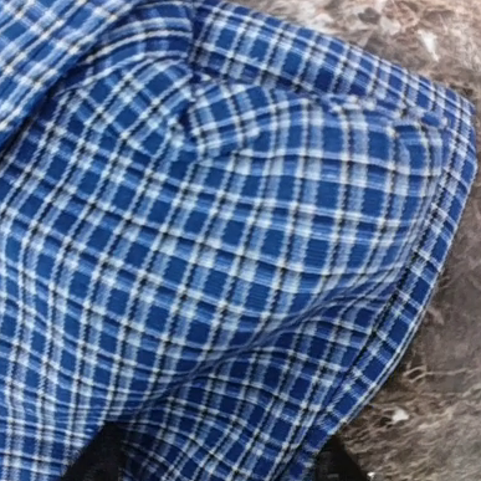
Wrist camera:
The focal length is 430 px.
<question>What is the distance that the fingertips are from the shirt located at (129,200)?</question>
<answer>About 6.2 centimeters</answer>
